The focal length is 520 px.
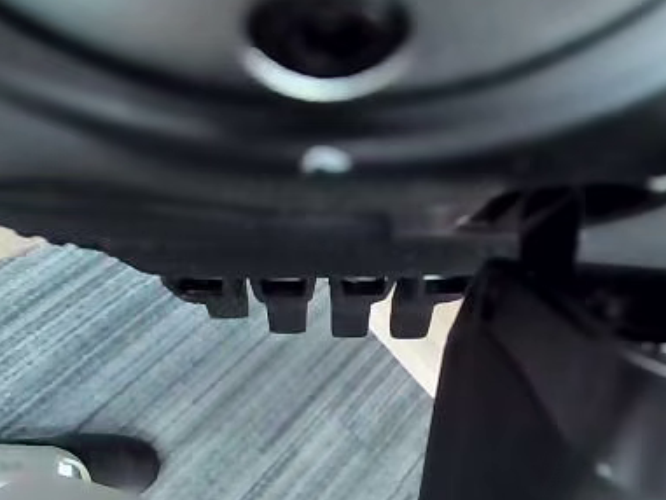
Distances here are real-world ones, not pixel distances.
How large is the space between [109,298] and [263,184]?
23.90 inches

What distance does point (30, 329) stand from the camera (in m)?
0.566

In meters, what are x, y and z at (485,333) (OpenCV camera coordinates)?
(0.018, 0.010, 0.061)

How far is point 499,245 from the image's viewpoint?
0.232ft

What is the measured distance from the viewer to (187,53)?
51 millimetres

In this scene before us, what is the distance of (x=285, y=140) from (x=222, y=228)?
0.018 meters

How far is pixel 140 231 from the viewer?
0.067 meters

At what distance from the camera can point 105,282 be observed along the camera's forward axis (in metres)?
0.610

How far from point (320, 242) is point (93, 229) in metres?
0.028

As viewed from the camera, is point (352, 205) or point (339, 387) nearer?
point (352, 205)

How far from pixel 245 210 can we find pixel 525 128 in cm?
3.0

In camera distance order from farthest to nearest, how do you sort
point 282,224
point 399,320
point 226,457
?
point 226,457, point 399,320, point 282,224

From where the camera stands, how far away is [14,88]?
0.053 m

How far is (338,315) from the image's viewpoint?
12.6 centimetres

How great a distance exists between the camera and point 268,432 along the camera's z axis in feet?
2.040

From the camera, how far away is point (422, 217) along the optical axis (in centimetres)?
6.2

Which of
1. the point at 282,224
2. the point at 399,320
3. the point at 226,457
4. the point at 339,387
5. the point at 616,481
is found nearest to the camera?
the point at 616,481

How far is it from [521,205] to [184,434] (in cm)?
60.3

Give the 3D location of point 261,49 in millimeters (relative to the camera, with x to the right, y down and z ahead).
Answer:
(-6, -17, 50)

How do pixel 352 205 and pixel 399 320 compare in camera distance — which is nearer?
pixel 352 205

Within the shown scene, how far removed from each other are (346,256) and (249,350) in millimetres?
591

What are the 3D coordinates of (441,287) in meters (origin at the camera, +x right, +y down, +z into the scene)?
(0.021, 0.008, 0.102)

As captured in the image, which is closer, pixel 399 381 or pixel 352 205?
pixel 352 205
